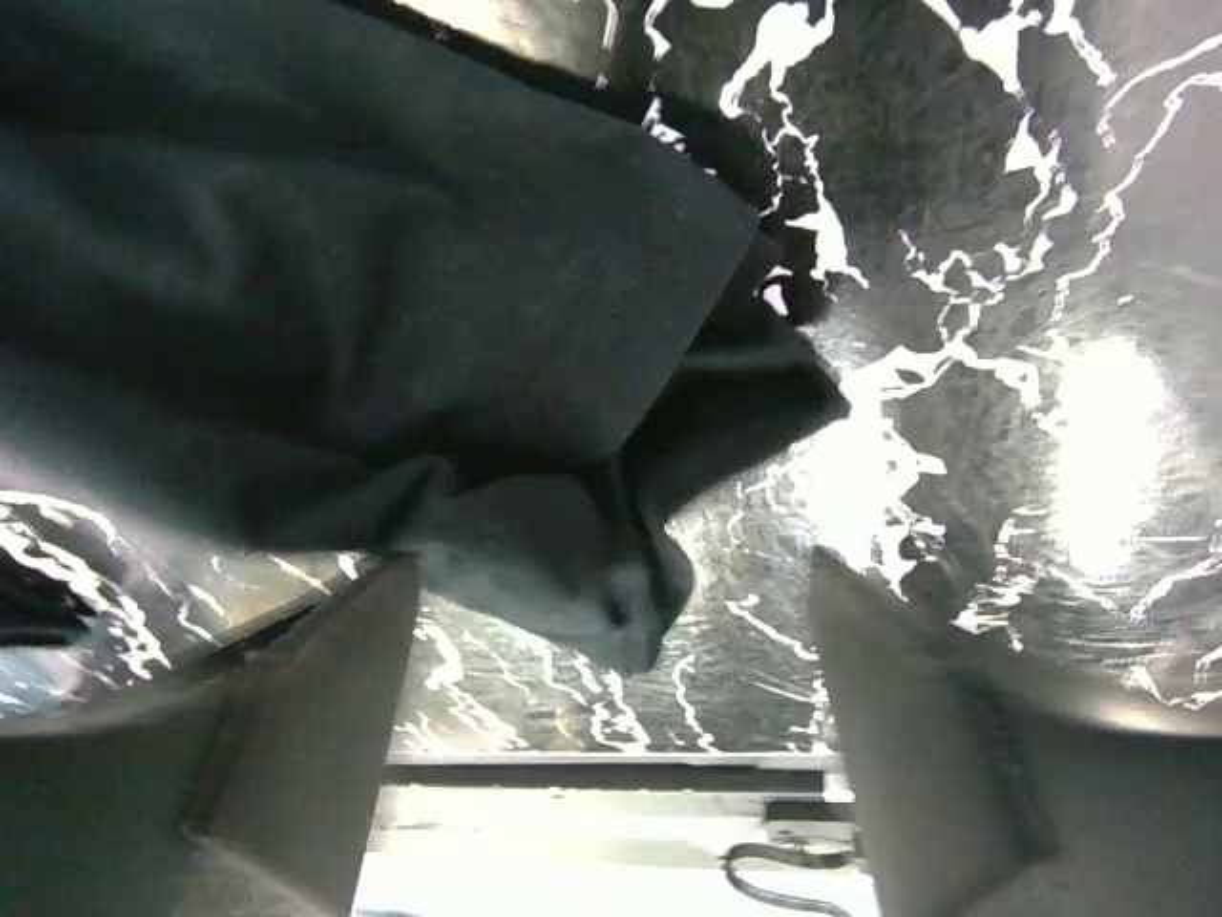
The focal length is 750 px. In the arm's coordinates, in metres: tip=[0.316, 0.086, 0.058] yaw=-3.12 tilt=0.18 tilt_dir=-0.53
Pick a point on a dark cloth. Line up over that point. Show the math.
Dark cloth: pixel (346, 291)
Where the gripper would land: (629, 464)
Error right in the image ~ -0.058 m
Error up in the image ~ 0.038 m
Image right, in the arm's axes = (cos(yaw), sin(yaw)) = (cos(-3.12), sin(-3.12)) = (-1.000, -0.022)
Image up, in the arm's axes = (-sin(yaw), cos(yaw)) = (0.022, -1.000)
Move = error right * image right + error up * image up = -0.058 * (-1.000, -0.022) + 0.038 * (0.022, -1.000) = (0.059, -0.037) m
Goal = tip + move = (0.316, 0.086) + (0.059, -0.037) = (0.375, 0.049) m
Distance to move = sqrt(0.059**2 + (-0.037)**2) = 0.070 m
Lined up before moving (within 0.02 m)? 0.070 >= 0.02, so no
